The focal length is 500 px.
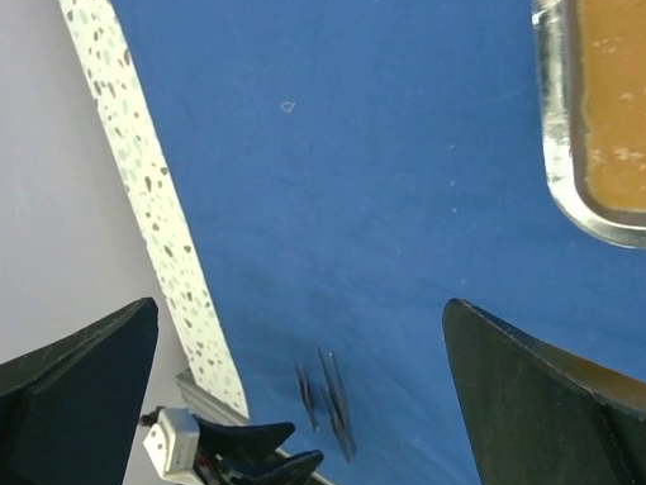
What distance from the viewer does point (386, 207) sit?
36.4cm

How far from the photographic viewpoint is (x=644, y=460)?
63mm

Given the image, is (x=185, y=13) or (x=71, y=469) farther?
(x=185, y=13)

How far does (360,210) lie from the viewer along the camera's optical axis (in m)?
0.385

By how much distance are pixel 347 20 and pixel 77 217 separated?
1.832 ft

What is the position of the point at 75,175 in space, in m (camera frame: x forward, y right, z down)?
(0.706, -0.359, -0.097)

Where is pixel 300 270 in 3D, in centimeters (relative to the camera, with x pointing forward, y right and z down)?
(47.5, -2.1, 2.6)

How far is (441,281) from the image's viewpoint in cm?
35.8

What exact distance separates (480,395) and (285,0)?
0.314m

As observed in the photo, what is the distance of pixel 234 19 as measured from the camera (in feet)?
1.282

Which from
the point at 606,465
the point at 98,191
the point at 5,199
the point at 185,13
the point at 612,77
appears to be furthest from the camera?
the point at 98,191

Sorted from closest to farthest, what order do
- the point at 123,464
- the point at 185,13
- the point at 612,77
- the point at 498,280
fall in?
the point at 123,464
the point at 612,77
the point at 498,280
the point at 185,13

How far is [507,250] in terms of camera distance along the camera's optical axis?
0.311 metres

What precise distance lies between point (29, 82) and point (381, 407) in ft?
1.987

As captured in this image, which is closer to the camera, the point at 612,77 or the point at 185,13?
the point at 612,77

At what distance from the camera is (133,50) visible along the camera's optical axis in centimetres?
51.7

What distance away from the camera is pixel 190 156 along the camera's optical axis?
528 mm

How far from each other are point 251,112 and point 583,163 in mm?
266

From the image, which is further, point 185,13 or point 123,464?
point 185,13

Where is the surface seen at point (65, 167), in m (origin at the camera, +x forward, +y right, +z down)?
(0.695, -0.368, -0.107)

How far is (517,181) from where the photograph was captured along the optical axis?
0.288 metres

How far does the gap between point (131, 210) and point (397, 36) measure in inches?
23.10

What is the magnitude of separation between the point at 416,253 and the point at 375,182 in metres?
0.059
